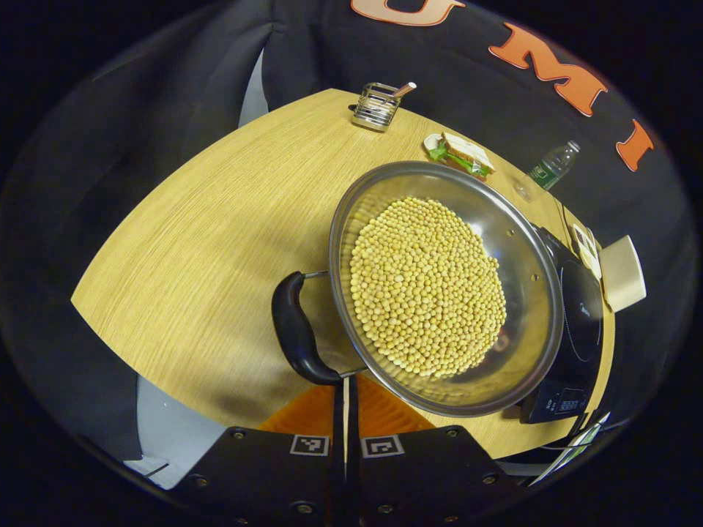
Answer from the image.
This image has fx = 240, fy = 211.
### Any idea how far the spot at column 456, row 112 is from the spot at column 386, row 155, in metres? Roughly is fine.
Looks like 0.48 m.

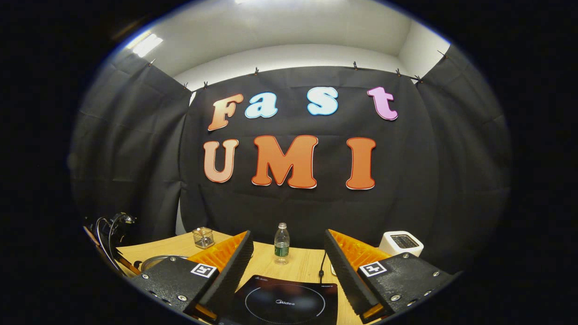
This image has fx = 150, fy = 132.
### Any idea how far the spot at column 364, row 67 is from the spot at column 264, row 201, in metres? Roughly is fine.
Looks like 1.26 m.

